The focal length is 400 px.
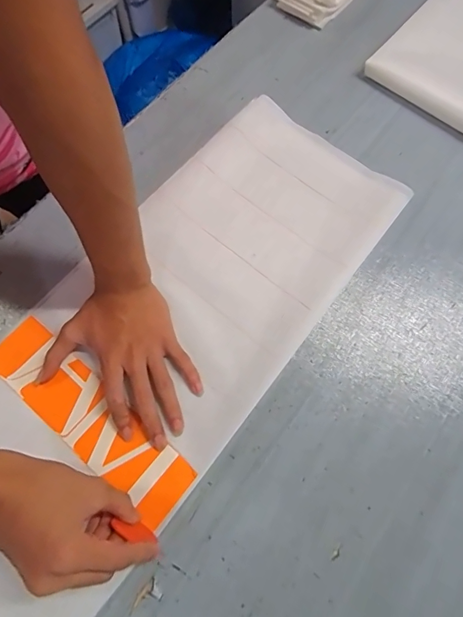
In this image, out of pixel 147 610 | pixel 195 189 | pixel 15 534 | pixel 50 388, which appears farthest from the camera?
pixel 195 189

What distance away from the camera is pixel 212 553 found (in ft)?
1.30

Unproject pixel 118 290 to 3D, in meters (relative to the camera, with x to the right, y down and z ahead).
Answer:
(-0.110, -0.019, 0.408)

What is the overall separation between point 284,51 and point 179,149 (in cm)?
23.6

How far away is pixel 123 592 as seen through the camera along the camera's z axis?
0.39 meters

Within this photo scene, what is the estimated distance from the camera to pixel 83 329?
424 mm

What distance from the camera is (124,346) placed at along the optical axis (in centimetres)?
41.9

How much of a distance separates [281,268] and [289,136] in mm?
185

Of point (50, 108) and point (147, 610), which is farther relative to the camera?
point (147, 610)

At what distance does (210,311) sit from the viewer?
458mm

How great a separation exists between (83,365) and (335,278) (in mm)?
288

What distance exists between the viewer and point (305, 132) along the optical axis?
0.51 metres

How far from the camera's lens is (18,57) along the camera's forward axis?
19.5 centimetres

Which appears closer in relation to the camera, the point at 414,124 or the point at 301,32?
the point at 414,124

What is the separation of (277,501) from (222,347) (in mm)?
158

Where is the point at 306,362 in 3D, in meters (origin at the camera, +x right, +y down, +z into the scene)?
(0.082, 0.057, 0.438)

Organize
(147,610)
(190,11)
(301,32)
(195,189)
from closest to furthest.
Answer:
(147,610)
(195,189)
(301,32)
(190,11)

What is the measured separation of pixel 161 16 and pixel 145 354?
1.49 metres

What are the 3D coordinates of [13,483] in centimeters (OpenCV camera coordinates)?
(-15.9, 12.6, 32.2)

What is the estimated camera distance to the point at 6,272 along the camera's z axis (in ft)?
1.57

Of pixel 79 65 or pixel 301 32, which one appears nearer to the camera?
pixel 79 65

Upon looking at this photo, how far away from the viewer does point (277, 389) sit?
1.418ft

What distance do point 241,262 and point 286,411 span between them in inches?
6.83
